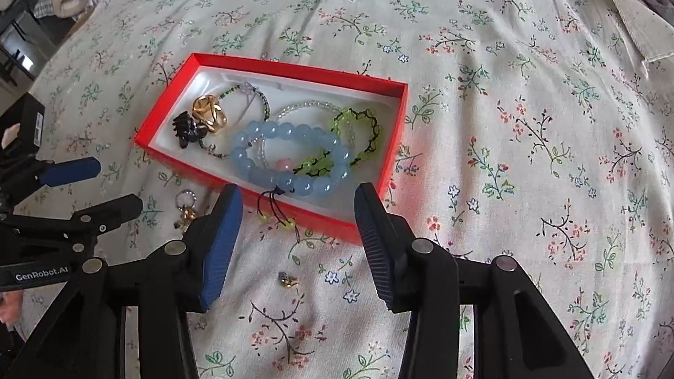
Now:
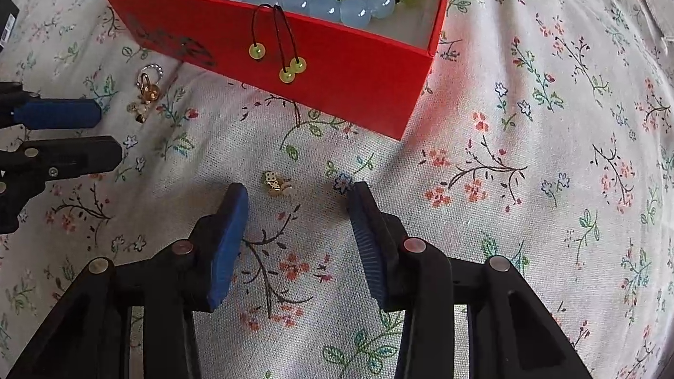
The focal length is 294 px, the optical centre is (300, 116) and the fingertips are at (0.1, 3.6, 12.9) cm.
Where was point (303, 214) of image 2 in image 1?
[306, 300]
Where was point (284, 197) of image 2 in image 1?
[293, 289]
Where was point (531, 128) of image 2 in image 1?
[478, 220]
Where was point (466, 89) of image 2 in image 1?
[421, 201]
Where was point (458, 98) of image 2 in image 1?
[414, 210]
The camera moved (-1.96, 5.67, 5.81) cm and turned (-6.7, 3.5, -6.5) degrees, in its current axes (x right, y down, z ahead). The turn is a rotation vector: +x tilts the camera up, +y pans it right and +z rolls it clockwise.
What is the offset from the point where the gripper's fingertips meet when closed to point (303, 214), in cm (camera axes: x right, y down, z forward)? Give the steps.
Match in image 1: (306, 300)
Lens distortion: too large to triangulate
Depth: about 11.3 cm
Right of the camera = (x - centre x) * depth / focal length = (303 - 300) * 11.3 / 294 = 0.1 cm
Down from the camera = (y - centre y) * depth / focal length = (214 - 116) * 11.3 / 294 = 3.8 cm
Offset = (right, down, depth) - fingertips = (0.1, 3.8, 11.3) - (0.1, 3.6, 12.9) = (0.0, 0.2, -1.6) cm
Is that point where the fingertips would close? yes
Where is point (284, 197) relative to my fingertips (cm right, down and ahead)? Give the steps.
Match in image 1: (293, 289)
Lens distortion: too large to triangulate
Depth: about 11.7 cm
Right of the camera = (x - centre x) * depth / focal length = (284 - 300) * 11.7 / 294 = -0.6 cm
Down from the camera = (y - centre y) * depth / focal length = (197 - 116) * 11.7 / 294 = 3.2 cm
Offset = (right, down, depth) - fingertips = (-0.6, 3.2, 11.7) - (0.1, 3.6, 12.9) = (-0.7, -0.4, -1.2) cm
Is that point where the fingertips would close? yes
